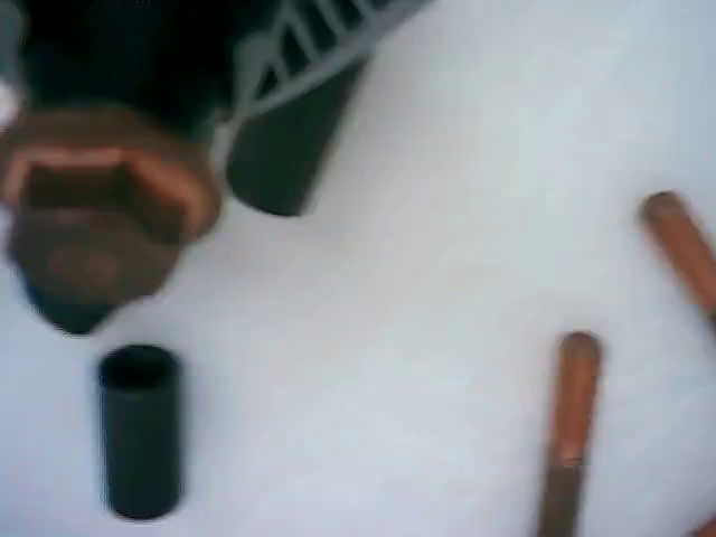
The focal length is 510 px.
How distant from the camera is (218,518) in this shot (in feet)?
0.611

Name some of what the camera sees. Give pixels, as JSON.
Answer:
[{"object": "sleeve", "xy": [140, 431]}, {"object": "copper bolt", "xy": [101, 214]}]

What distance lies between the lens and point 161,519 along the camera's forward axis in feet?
0.601

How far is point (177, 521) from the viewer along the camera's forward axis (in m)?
0.185

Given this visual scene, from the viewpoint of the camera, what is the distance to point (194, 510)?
188 mm

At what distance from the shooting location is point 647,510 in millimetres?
190

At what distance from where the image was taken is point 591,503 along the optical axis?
19.1cm
